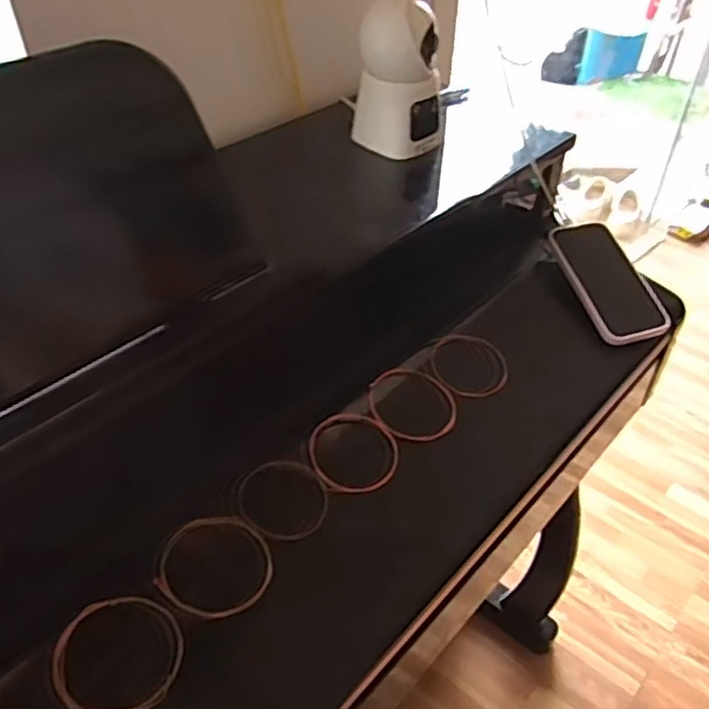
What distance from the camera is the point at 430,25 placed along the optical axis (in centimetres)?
62.4

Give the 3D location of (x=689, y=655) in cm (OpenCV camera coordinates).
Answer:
(62.0, 55.8, 117.5)

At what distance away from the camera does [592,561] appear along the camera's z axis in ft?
4.303

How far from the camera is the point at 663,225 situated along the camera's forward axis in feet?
7.084

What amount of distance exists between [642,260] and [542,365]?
169.5 cm

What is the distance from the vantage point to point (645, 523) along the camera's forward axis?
1379 mm

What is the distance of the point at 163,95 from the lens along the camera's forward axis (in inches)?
28.10

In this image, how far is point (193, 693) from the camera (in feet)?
2.326

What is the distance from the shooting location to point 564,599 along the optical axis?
1270 mm

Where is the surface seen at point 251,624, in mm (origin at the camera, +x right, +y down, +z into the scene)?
(-106, 289, 721)

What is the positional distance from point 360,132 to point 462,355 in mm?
240

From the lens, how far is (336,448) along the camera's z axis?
2.225 ft

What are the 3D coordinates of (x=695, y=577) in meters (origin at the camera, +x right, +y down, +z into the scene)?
(0.685, 0.448, 1.285)

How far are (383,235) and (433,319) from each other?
10.3cm

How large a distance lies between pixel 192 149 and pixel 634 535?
3.711 ft

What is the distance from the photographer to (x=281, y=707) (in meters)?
0.707
